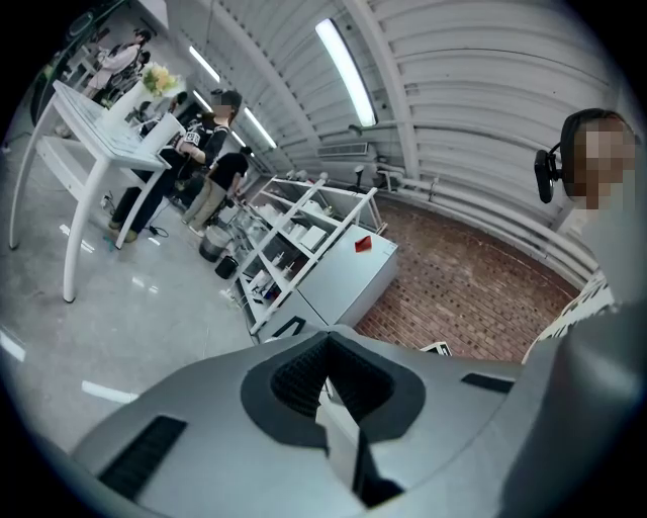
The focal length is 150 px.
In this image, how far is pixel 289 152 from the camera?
399.2 centimetres

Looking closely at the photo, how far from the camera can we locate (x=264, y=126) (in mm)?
3474

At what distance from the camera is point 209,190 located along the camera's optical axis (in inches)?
80.80

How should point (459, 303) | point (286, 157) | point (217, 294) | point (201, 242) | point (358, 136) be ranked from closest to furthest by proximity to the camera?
1. point (459, 303)
2. point (217, 294)
3. point (358, 136)
4. point (201, 242)
5. point (286, 157)

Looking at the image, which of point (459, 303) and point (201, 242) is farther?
point (201, 242)

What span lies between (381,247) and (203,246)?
2.235 m

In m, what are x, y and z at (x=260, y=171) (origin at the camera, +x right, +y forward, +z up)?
(-2.905, 6.000, 3.804)

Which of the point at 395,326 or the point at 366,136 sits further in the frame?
the point at 366,136

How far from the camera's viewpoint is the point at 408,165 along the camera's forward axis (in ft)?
5.645

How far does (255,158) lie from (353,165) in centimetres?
519.9

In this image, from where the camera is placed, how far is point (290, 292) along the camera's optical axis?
4.814ft

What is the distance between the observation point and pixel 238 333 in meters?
1.242

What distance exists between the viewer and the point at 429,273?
151.1cm

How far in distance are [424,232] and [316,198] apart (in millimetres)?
1698

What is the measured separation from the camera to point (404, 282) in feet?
5.249

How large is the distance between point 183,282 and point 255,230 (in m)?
1.462

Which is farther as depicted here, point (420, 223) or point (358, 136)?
point (420, 223)

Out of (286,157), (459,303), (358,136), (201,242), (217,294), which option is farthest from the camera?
(286,157)

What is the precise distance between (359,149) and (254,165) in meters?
5.864

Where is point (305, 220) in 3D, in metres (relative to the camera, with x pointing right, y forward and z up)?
(-0.301, 2.275, 0.560)

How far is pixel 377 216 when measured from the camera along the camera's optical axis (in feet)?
5.990

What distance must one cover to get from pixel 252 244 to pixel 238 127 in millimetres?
5347

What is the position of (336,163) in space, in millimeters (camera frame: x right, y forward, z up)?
(192, 2558, 1721)
